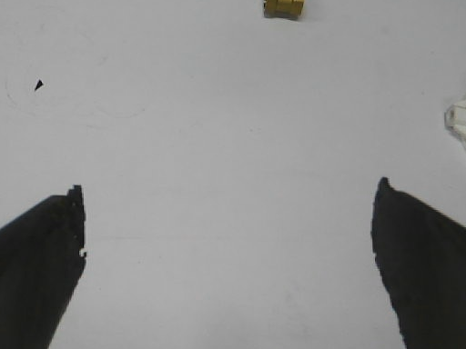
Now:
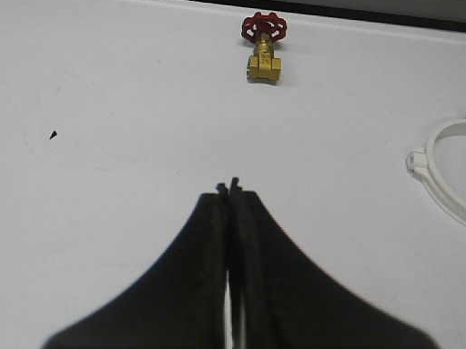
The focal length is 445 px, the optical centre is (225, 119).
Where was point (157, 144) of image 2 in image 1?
[158, 95]
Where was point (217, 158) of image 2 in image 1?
[226, 113]
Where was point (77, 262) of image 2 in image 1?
hidden
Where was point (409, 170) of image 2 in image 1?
[447, 127]
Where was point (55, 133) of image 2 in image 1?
[40, 83]
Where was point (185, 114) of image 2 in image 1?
[190, 59]
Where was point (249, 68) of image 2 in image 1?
[267, 0]
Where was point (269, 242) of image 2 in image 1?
on the gripper
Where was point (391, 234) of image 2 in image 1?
hidden
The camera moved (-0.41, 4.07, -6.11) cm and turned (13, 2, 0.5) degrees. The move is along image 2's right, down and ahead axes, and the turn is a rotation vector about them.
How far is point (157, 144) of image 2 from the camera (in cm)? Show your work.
Same point in image 1: (158, 95)
Lens distortion: small
Without the rotation = (158, 95) rotated by (-13, -2, -0.5) degrees = (141, 198)
Parallax in y = 198 − 144 = 54 px
Pixels from centre = 198 − 119 = 79 px
Depth = (focal length × move down − pixels from centre × move ahead) / parallax = (445 × 4.07 − 79 × (-6.11)) / 54 = (1811.15 − (-482.69)) / 54 = 2293.84 / 54 = 42.5 cm
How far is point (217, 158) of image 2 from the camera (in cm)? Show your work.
Same point in image 1: (226, 113)
Lens distortion: small
Without the rotation = (226, 113) rotated by (-13, -2, -0.5) degrees = (211, 216)
Parallax in y = 216 − 158 = 58 px
Pixels from centre = 216 − 119 = 97 px
Depth = (focal length × move down − pixels from centre × move ahead) / parallax = (445 × 4.07 − 97 × (-6.11)) / 58 = (1811.15 − (-592.67)) / 58 = 2403.82 / 58 = 41.4 cm
